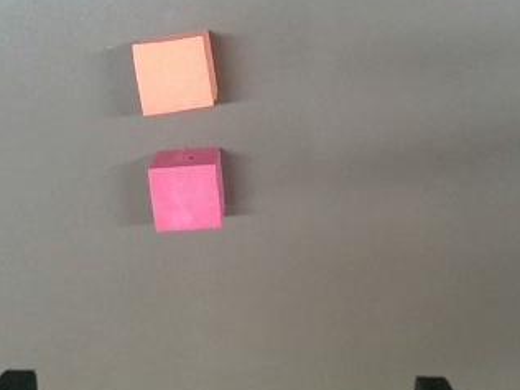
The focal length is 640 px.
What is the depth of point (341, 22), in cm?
58.0
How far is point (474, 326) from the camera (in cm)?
66.6
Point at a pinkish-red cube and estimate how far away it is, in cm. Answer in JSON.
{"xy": [186, 188], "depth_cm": 55.8}
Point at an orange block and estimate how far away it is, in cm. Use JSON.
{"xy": [171, 65], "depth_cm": 52.5}
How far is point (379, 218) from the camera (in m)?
0.631
